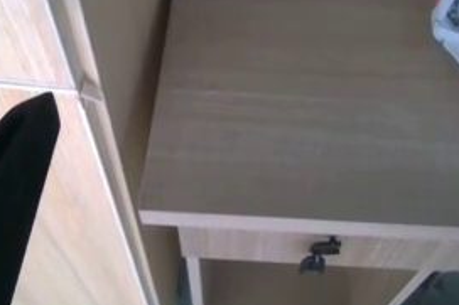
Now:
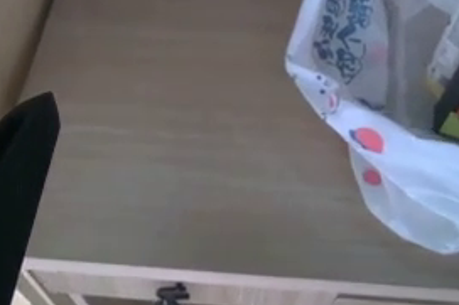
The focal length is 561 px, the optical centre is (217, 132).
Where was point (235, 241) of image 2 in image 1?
[391, 196]
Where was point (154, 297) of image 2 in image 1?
[298, 255]
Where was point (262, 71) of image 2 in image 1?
[387, 42]
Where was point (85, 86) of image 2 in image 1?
[222, 56]
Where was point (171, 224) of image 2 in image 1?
[328, 181]
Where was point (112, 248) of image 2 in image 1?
[277, 203]
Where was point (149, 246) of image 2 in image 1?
[312, 201]
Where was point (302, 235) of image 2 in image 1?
[453, 189]
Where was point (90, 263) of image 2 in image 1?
[259, 217]
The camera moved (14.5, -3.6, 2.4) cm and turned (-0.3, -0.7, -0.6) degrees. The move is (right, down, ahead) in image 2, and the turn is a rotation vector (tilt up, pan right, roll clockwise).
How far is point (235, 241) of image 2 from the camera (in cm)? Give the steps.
Same point in image 1: (391, 196)
Lens distortion: small
Without the rotation = (391, 196) rotated by (0.3, 0.7, 0.6) degrees = (398, 195)
Parallax in x = 398 - 235 = 163 px
Pixels from centre = 398 - 217 = 181 px
Depth = (focal length * move right - pixels from centre * move ahead) / parallax = (561 * 14.5 - 181 * 2.4) / 163 = (8134.5 - 434.4) / 163 = 7700.1 / 163 = 47.2 cm
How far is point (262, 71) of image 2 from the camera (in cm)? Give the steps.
Same point in image 1: (387, 42)
Lens distortion: small
Without the rotation = (387, 42) rotated by (0.3, 0.7, 0.6) degrees = (396, 40)
Parallax in x = 396 - 262 = 134 px
Pixels from centre = 396 - 217 = 179 px
Depth = (focal length * move right - pixels from centre * move ahead) / parallax = (561 * 14.5 - 179 * 2.4) / 134 = (8134.5 - 429.6) / 134 = 7704.9 / 134 = 57.5 cm
